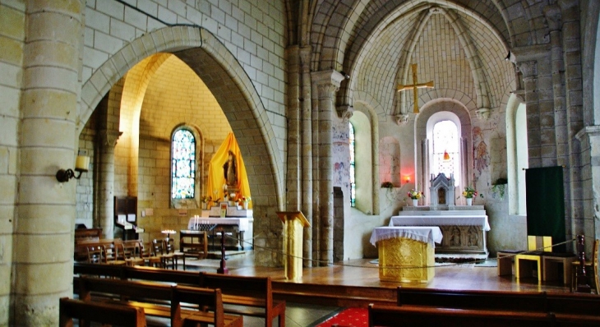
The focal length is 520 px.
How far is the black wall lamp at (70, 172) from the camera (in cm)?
538.7
